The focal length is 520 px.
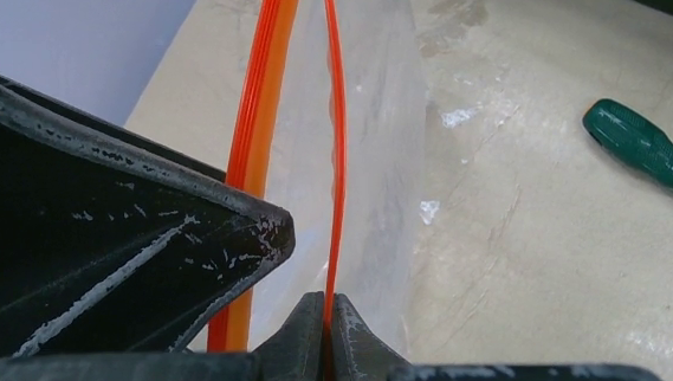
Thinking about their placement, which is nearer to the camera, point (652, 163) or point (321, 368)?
point (321, 368)

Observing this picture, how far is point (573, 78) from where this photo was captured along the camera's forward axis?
0.336 meters

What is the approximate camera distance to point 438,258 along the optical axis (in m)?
0.342

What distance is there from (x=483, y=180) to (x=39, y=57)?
402mm

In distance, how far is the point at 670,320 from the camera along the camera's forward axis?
0.275 meters

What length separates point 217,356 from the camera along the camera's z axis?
0.115ft

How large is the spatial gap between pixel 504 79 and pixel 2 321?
341mm

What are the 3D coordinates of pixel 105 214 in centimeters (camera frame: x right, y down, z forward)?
(-4.0, 0.4, 8.8)

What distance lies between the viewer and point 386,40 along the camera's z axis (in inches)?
16.25

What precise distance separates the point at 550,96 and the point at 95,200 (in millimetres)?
320

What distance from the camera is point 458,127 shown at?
363 millimetres

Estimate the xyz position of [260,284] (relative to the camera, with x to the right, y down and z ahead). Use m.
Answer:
(-0.057, 0.071, 0.391)

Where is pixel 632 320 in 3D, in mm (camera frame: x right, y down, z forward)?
(163, 71, 283)

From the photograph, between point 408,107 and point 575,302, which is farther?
point 408,107

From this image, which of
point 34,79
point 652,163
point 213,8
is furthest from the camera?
point 213,8

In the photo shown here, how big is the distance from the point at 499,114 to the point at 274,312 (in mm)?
215

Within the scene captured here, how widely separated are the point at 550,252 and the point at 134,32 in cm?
44.3

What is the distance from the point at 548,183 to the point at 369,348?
10.37 inches

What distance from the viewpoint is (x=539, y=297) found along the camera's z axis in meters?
0.307

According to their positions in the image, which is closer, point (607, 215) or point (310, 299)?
point (310, 299)

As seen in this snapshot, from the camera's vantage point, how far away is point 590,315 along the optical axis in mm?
293

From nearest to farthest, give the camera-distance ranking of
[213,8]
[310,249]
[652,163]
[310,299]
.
[310,299]
[652,163]
[310,249]
[213,8]

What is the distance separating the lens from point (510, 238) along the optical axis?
0.325 m
